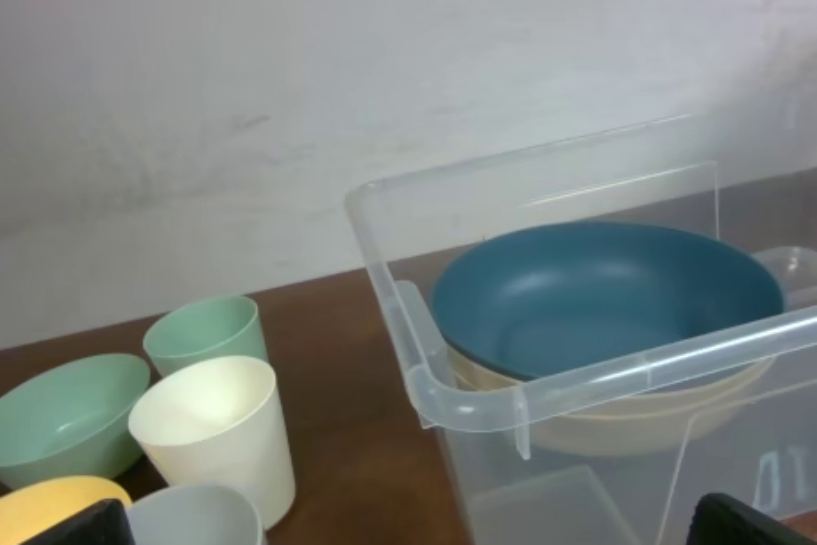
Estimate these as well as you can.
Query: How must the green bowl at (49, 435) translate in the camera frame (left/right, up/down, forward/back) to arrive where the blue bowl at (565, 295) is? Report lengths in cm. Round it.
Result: right: 39 centimetres; up: 10 centimetres; back: 0 centimetres
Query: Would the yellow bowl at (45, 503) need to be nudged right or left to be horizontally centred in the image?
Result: right
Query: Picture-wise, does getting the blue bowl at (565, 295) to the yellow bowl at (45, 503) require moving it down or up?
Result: down
